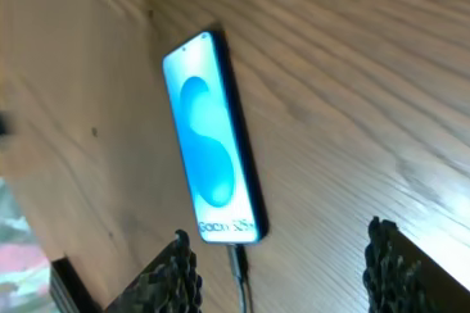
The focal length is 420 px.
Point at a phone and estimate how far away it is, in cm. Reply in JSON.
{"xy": [202, 87], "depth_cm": 31.0}
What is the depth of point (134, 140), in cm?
41.5
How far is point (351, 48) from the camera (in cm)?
22.9
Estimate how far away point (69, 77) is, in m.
0.51
